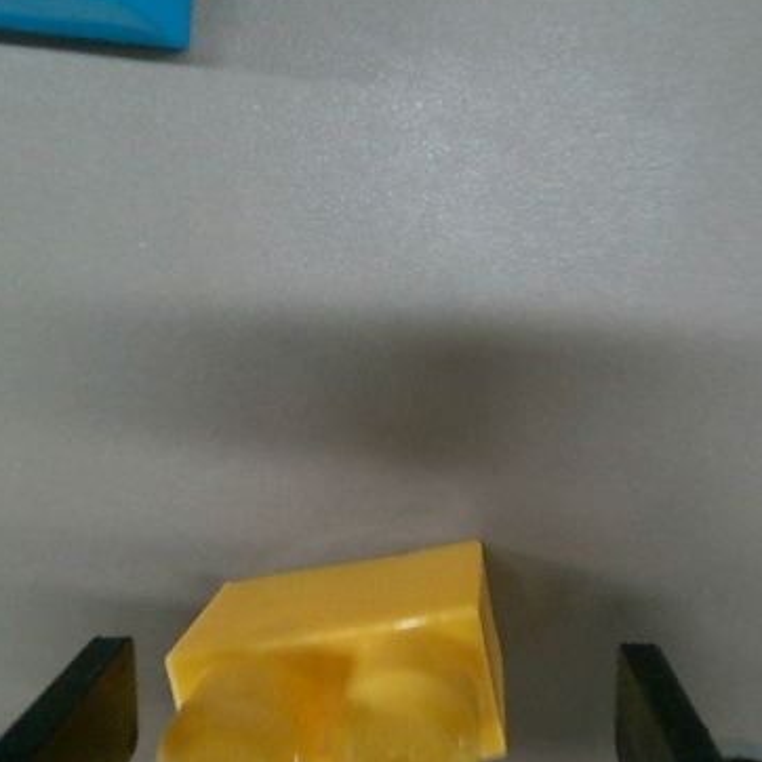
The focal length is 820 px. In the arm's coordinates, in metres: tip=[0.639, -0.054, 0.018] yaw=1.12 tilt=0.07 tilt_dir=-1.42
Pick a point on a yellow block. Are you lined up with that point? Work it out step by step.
Yellow block: at (352, 672)
Where the gripper would land: (380, 658)
Gap right in the image ≈ -0.004 m
Gap up in the image ≈ 0.001 m
Image right, in the arm's axes = (cos(yaw), sin(yaw)) = (cos(1.12), sin(1.12)) = (0.436, 0.900)
Image up, in the arm's axes = (-sin(yaw), cos(yaw)) = (-0.900, 0.436)
Move = gap right · image right + gap up · image up = -0.004 · (0.436, 0.900) + 0.001 · (-0.900, 0.436) = (-0.003, -0.003) m
New position = tip + move = (0.639, -0.054) + (-0.003, -0.003) = (0.636, -0.057) m
Distance to move = √((-0.003)² + (-0.003)²) = 0.004 m
Lined up (within 0.02 m)? 0.004 < 0.02, so yes
